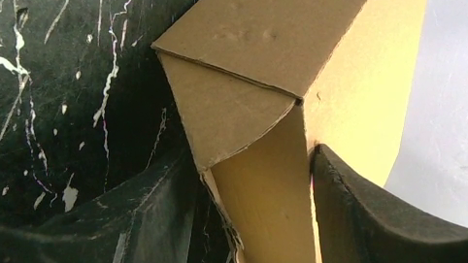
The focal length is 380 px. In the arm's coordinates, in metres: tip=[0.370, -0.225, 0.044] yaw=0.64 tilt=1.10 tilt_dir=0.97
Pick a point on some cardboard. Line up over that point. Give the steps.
Cardboard: pixel (290, 60)
Going straight down, the gripper lands at: (179, 124)
Offset right in the image ≈ -0.001 m
Offset up in the image ≈ 0.043 m
Image right, in the arm's axes = (cos(yaw), sin(yaw)) = (cos(0.64), sin(0.64)) = (0.802, 0.597)
Image up, in the arm's axes = (-sin(yaw), cos(yaw)) = (-0.597, 0.802)
Move = offset right × image right + offset up × image up = -0.001 × (0.802, 0.597) + 0.043 × (-0.597, 0.802) = (-0.026, 0.034) m
Goal = tip + move = (0.370, -0.225) + (-0.026, 0.034) = (0.344, -0.191) m
Distance to move = √((-0.026)² + 0.034²) = 0.043 m
Lined up before moving (within 0.02 m)? 0.043 ≥ 0.02, so no
